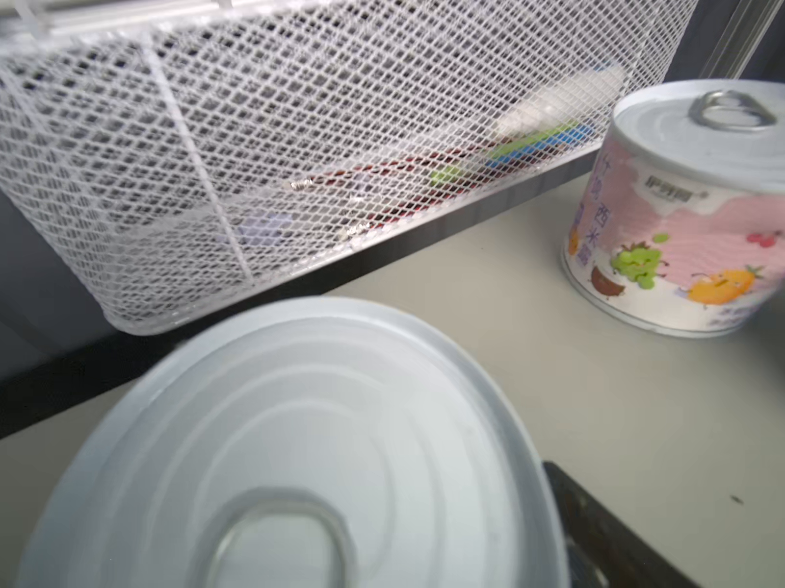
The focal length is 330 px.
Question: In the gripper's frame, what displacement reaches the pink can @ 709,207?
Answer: 10.6 cm to the right, 6.4 cm up, 3.9 cm forward.

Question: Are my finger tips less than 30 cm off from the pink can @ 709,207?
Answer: Yes.

